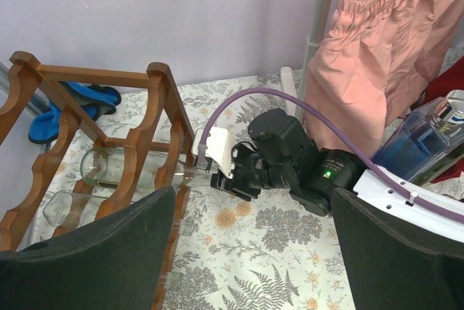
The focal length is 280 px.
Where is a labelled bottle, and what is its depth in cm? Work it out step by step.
Pixel: (432, 132)
Opposite edges: (411, 111), (443, 155)
Apparent size = √((443 − 411)² + (155 − 111)²) = 54 px
Real size ≈ 6.4 cm
Distance from the camera = focal length × real size / apparent size = 280 × 6.4 / 54 = 33.2 cm
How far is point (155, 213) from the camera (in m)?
0.12
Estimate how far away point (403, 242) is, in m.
0.08
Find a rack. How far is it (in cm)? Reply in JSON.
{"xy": [32, 75], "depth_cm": 40.5}
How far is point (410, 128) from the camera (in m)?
0.35
